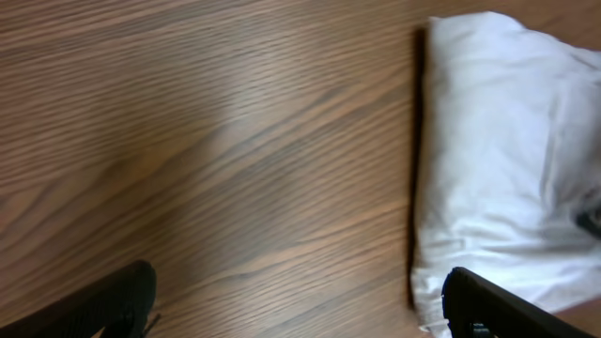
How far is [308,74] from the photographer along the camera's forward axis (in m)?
0.260

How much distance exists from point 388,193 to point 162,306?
227 mm

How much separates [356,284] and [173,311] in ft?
0.565

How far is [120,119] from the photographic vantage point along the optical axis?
22.8 cm

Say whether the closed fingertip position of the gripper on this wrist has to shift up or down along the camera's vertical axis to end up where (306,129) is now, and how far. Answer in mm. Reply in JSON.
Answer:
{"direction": "up", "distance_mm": 70}

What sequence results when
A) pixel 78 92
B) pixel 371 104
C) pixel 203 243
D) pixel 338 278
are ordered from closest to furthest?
pixel 78 92 < pixel 203 243 < pixel 371 104 < pixel 338 278

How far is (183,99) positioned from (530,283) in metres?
0.382

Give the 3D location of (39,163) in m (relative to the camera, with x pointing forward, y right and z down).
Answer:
(0.218, -0.190, -0.005)

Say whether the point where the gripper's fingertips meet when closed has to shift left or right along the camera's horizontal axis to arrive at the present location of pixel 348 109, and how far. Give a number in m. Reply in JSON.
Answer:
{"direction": "right", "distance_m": 0.042}

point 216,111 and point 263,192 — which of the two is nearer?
point 216,111

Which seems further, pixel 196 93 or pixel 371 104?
pixel 371 104

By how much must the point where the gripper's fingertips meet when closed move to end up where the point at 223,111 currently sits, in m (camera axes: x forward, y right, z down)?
(0.151, -0.063, -0.081)

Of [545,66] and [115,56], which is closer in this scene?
[115,56]

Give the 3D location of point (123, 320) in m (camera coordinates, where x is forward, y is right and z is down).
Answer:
(0.081, -0.048, 0.040)

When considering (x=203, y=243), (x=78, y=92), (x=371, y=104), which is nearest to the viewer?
(x=78, y=92)

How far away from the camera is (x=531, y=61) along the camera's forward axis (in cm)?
28.8

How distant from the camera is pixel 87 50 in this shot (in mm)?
215

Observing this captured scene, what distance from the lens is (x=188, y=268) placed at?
10.19 inches

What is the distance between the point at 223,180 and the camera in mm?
255

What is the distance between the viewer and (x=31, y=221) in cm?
22.2

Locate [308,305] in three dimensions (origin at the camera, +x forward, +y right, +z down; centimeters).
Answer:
(29.6, 0.5, 13.2)

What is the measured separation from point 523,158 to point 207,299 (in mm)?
329

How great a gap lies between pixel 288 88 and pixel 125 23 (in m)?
0.129

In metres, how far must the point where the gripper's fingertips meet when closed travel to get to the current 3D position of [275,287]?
0.204

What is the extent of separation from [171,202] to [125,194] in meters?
0.034

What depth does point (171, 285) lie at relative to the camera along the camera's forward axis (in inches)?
10.13

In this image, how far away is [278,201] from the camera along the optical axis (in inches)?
10.66
